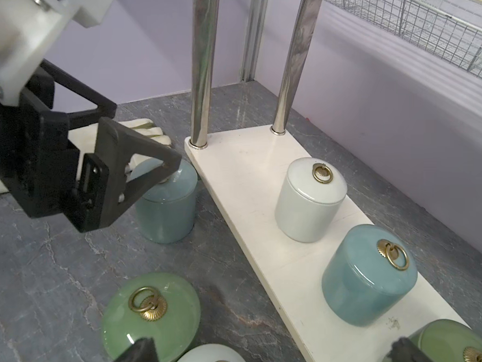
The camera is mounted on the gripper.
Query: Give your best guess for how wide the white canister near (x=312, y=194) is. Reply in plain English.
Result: A gripper closing on the white canister near (x=312, y=194) needs an opening of about 69 millimeters.
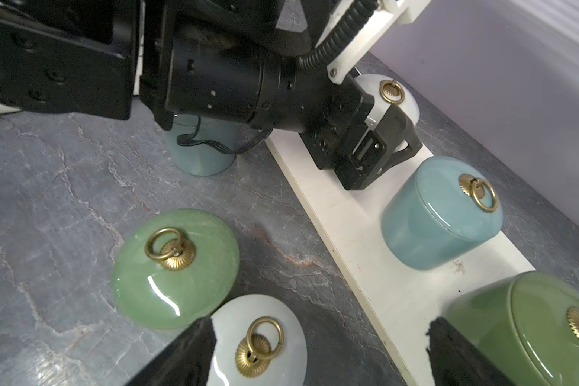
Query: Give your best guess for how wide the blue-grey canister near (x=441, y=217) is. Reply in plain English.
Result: A gripper closing on the blue-grey canister near (x=441, y=217) needs an opening of about 97 millimeters.
